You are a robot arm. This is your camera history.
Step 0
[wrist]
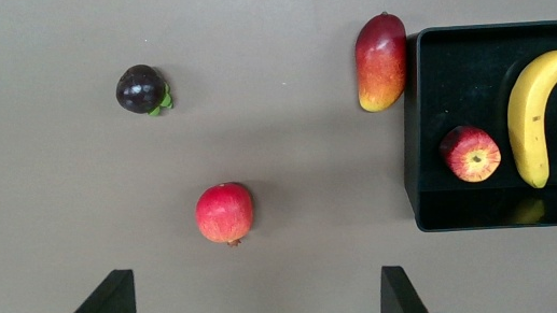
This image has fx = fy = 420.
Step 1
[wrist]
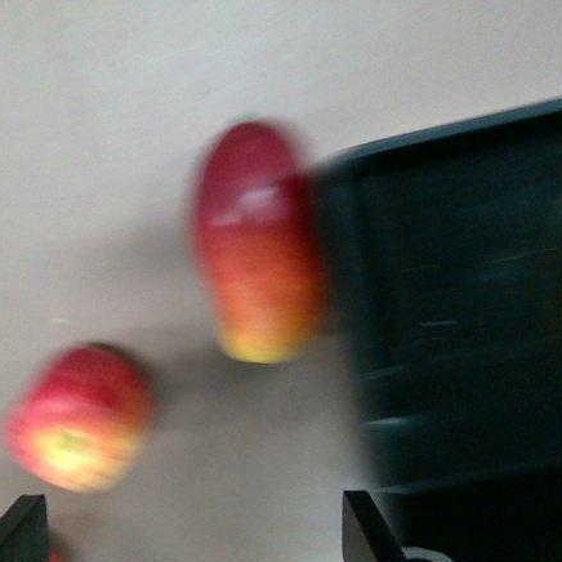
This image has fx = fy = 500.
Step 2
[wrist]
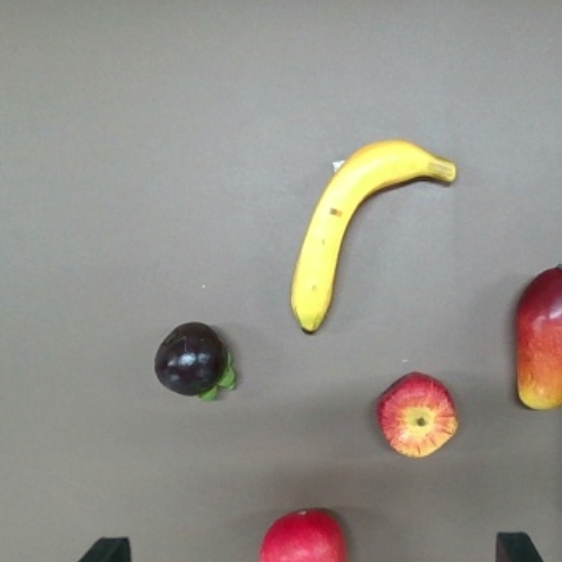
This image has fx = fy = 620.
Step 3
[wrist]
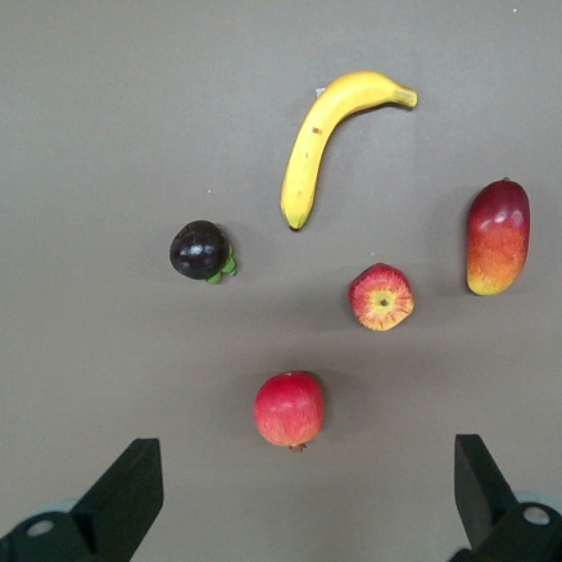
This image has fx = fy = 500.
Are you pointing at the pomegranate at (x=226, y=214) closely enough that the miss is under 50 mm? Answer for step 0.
no
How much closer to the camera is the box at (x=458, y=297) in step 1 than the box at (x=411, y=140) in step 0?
238 mm
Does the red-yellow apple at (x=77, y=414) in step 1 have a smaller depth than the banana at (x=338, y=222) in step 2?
yes
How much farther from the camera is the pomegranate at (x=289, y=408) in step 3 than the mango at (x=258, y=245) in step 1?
301 mm
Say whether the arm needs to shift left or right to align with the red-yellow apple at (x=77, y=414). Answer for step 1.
left
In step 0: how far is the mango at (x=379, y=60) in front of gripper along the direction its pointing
about 339 mm
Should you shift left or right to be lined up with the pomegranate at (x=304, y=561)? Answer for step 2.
left
